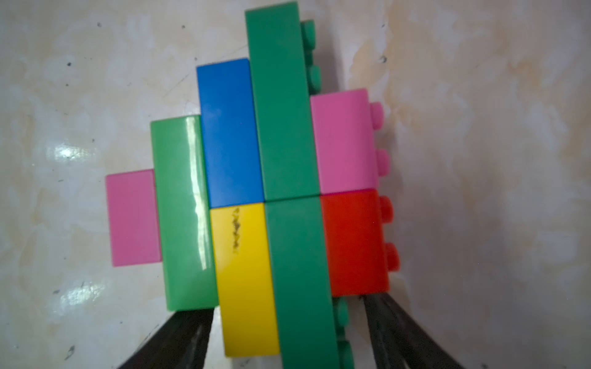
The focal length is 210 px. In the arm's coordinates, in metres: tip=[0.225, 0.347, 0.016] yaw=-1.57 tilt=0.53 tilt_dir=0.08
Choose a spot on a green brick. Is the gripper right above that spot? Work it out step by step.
Green brick: pixel (177, 148)
Spot straight below the gripper: (290, 297)
Gap right in the picture ~ -0.039 m
Gap up in the picture ~ 0.059 m
Picture right, in the arm's axes = (cos(yaw), sin(yaw)) = (cos(-1.57), sin(-1.57)) = (0.001, -1.000)
Picture up, in the arm's axes = (-sin(yaw), cos(yaw)) = (1.000, 0.001)
Move = gap right * picture right + gap up * picture up = -0.039 * (0.001, -1.000) + 0.059 * (1.000, 0.001) = (0.059, 0.039) m
Goal = tip + move = (0.225, 0.347) + (0.059, 0.039) = (0.284, 0.386) m
Length of the move = sqrt(0.059**2 + 0.039**2) = 0.071 m
Lined up (within 0.02 m)? 0.071 >= 0.02, so no
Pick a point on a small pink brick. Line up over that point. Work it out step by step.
Small pink brick: pixel (130, 187)
Spot straight below the gripper: (290, 297)
Gap right in the picture ~ -0.057 m
Gap up in the picture ~ 0.045 m
Picture right, in the arm's axes = (cos(yaw), sin(yaw)) = (cos(-1.57), sin(-1.57)) = (0.001, -1.000)
Picture up, in the arm's axes = (-sin(yaw), cos(yaw)) = (1.000, 0.001)
Move = gap right * picture right + gap up * picture up = -0.057 * (0.001, -1.000) + 0.045 * (1.000, 0.001) = (0.045, 0.057) m
Goal = tip + move = (0.225, 0.347) + (0.045, 0.057) = (0.270, 0.404) m
Length of the move = sqrt(0.045**2 + 0.057**2) = 0.073 m
Lined up before moving (within 0.02 m)? 0.073 >= 0.02, so no
